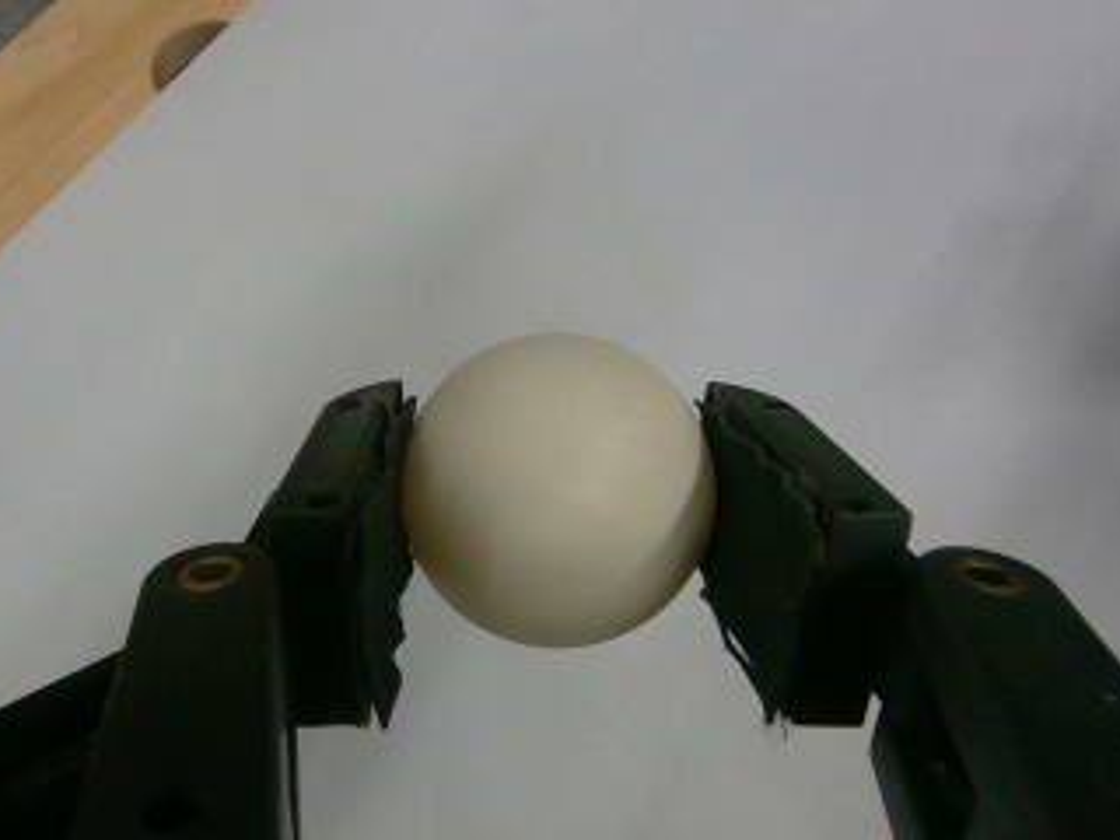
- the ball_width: 38mm
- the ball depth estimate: 85mm
